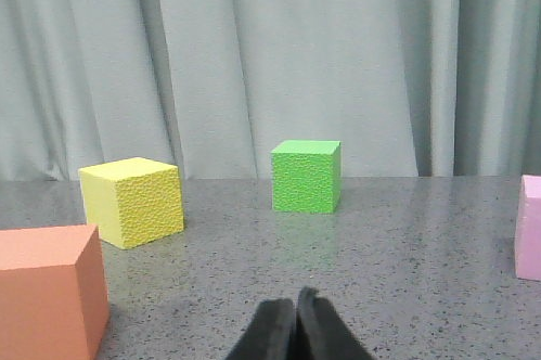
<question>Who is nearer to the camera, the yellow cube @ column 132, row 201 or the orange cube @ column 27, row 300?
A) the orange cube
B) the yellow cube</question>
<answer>A</answer>
